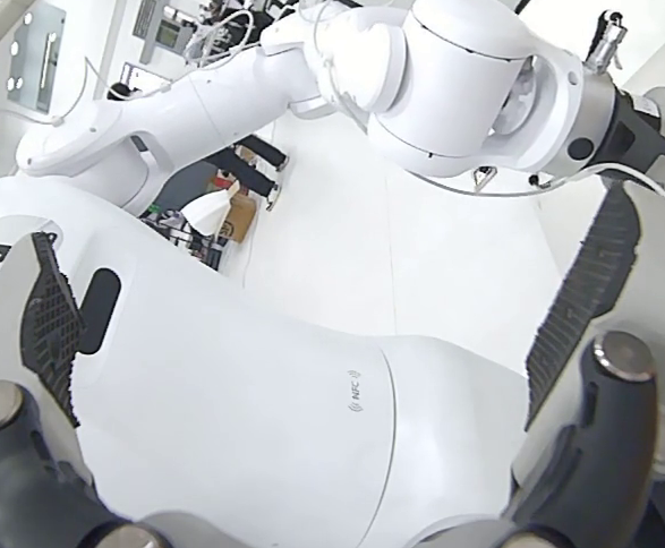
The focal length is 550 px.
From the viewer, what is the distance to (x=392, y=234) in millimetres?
2716

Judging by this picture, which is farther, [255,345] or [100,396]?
[255,345]

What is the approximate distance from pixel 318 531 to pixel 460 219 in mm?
1812

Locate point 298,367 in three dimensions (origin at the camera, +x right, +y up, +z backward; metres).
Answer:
(-0.036, -0.080, -0.482)

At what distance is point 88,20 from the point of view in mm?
5000

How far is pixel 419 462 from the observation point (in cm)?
47.6

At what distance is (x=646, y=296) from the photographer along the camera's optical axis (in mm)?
80

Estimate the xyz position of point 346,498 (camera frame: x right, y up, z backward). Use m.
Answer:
(0.006, -0.177, -0.451)

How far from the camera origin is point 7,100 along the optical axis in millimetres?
5401

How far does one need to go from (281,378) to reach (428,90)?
27.3 cm

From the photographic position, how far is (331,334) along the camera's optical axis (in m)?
0.54

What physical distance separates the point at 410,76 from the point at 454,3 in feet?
0.16

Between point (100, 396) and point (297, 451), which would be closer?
point (100, 396)

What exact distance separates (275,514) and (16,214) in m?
0.30

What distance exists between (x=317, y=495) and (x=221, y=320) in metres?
0.16

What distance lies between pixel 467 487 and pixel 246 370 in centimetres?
21.0

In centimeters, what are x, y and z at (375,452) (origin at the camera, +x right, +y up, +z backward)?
(3.0, -14.7, -46.9)

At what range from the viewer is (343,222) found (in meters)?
3.40

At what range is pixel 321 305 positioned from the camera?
11.040 ft

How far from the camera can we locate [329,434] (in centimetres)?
46.1
